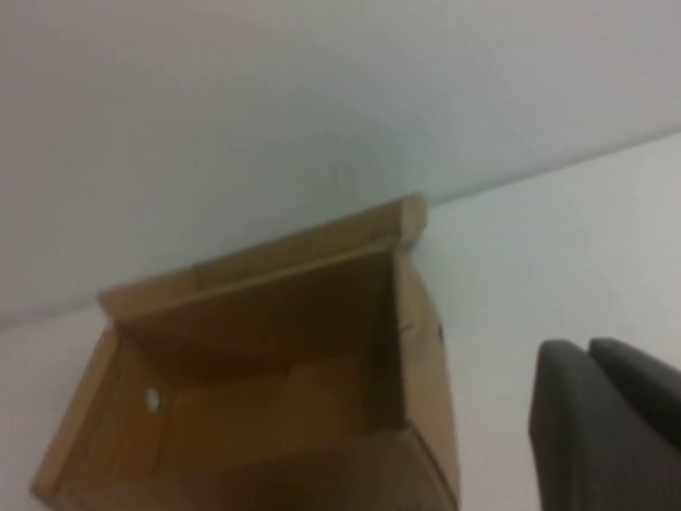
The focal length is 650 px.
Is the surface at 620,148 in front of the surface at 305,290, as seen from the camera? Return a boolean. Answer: False
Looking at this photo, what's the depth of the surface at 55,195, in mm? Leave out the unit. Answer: 842
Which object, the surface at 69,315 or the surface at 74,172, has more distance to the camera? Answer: surface at 69,315
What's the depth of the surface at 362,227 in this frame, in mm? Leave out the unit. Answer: 780
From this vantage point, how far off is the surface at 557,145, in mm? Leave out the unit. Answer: 762
